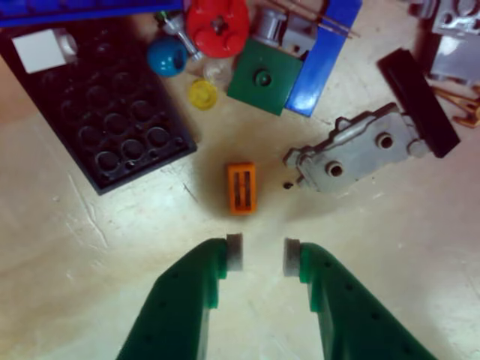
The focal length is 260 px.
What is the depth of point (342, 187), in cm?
11.0
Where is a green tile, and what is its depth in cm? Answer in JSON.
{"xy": [264, 76], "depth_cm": 9.8}
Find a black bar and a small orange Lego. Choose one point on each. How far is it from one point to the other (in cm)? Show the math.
Black bar: at (418, 101), depth ~ 9.7 cm
Small orange Lego: at (241, 189), depth ~ 11.2 cm
Gap across the image ~ 7.4 cm
Depth gap = 11.2 - 9.7 = 1.5 cm
Straight-line distance = sqrt(gap across the image**2 + depth gap**2) = sqrt(7.4**2 + 1.5**2) = 7.6 cm
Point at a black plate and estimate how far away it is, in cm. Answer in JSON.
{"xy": [98, 112], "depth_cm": 10.4}
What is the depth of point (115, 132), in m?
0.106
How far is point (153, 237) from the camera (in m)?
0.125
